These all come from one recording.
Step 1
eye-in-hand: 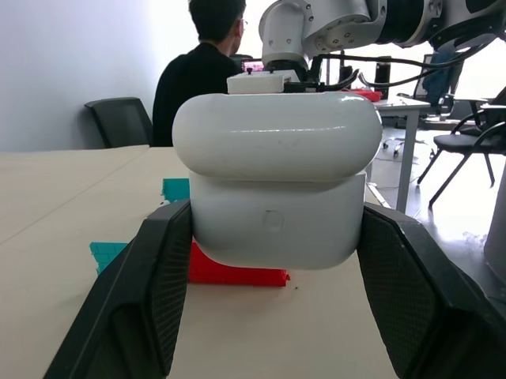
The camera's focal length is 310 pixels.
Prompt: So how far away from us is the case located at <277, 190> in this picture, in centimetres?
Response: 8.3 centimeters

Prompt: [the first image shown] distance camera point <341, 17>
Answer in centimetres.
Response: 30.5 centimeters

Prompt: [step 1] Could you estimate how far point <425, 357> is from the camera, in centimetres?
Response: 6.3 centimeters

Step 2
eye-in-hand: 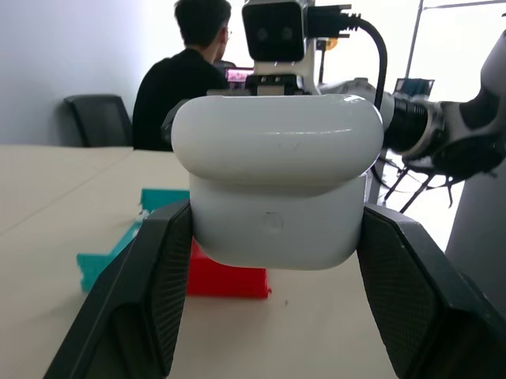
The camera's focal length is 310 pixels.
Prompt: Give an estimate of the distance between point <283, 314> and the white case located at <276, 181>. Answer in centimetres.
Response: 21.9 centimeters

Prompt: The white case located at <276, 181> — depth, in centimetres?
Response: 8.1 centimeters

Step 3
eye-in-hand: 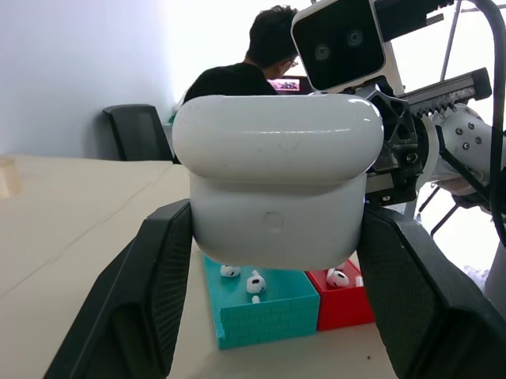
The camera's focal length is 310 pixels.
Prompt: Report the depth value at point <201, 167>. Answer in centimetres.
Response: 8.2 centimeters

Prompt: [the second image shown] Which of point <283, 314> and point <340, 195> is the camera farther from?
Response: point <283, 314>

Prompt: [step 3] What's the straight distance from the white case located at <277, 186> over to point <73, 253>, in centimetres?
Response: 37.7 centimeters

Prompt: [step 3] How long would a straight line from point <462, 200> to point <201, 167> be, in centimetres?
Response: 26.9 centimeters

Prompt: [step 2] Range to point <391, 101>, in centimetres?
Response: 31.5 centimeters

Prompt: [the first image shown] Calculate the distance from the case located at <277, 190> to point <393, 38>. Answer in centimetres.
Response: 32.3 centimeters

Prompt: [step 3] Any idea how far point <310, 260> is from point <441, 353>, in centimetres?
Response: 3.7 centimeters

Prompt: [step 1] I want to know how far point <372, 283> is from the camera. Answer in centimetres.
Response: 8.4 centimeters

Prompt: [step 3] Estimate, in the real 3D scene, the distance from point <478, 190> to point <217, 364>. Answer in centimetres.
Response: 23.4 centimeters

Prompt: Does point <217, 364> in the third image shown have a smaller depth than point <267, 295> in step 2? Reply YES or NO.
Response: YES

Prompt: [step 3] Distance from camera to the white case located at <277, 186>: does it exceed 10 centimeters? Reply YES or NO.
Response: NO

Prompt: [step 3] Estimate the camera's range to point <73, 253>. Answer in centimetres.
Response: 37.6 centimeters

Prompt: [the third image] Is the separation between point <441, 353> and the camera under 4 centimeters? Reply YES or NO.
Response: NO

